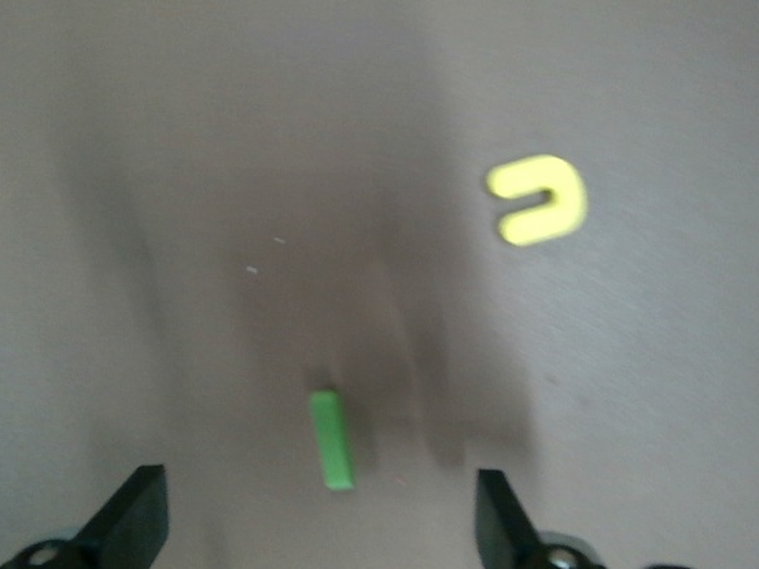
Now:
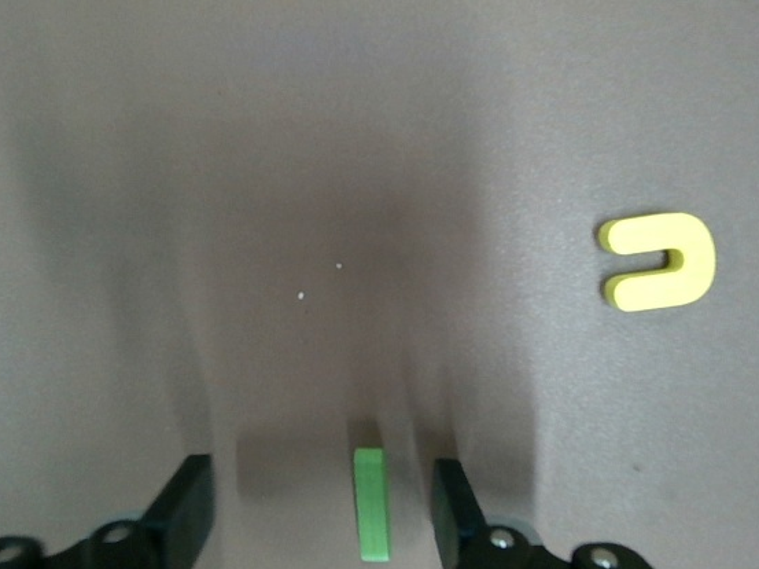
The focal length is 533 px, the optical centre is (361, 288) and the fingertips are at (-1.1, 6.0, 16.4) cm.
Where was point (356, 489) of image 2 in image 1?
[314, 426]
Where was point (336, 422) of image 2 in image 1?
[292, 371]
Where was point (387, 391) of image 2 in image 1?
[332, 339]
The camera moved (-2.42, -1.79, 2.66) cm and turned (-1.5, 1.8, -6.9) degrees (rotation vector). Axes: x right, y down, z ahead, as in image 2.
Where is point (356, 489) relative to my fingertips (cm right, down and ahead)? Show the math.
In image 1: (314, 426)
Lens distortion: small
Corrected for the turn = (314, 426) rotated by (1.5, -1.8, 6.9) degrees = (282, 404)
Shift in y = 404 - 489 = -85 px
Pixels from centre = 404 - 288 = 116 px
Depth = (focal length * move down - pixels from centre * move ahead) / shift = (533 * (-1.79) - 116 * 2.66) / (-85) = (-954.07 - 308.56) / (-85) = -1262.63 / (-85) = 14.9 cm
Right of the camera = (x - centre x) * depth / focal length = (356 - 361) * 14.9 / 533 = -0.1 cm
Down from the camera = (y - centre y) * depth / focal length = (489 - 288) * 14.9 / 533 = 5.6 cm
Offset = (right, down, depth) - fingertips = (-0.1, 5.6, 14.9) - (-1.1, 6.0, 16.4) = (1.0, -0.4, -1.5) cm
Between the fingers? yes
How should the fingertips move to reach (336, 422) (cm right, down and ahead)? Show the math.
In image 1: (292, 371)
Lens distortion: small
Corrected for the turn = (292, 371) rotated by (1.5, -1.8, 6.9) degrees = (267, 347)
Shift in y = 347 - 422 = -75 px
Pixels from centre = 347 - 288 = 59 px
Depth = (focal length * move down - pixels from centre * move ahead) / shift = (533 * (-1.79) - 59 * 2.66) / (-75) = (-954.07 - 156.94) / (-75) = -1111.01 / (-75) = 14.8 cm
Right of the camera = (x - centre x) * depth / focal length = (336 - 361) * 14.8 / 533 = -0.7 cm
Down from the camera = (y - centre y) * depth / focal length = (422 - 288) * 14.8 / 533 = 3.7 cm
Offset = (right, down, depth) - fingertips = (-0.7, 3.7, 14.8) - (-1.1, 6.0, 16.4) = (0.4, -2.3, -1.6) cm
Between the fingers? no
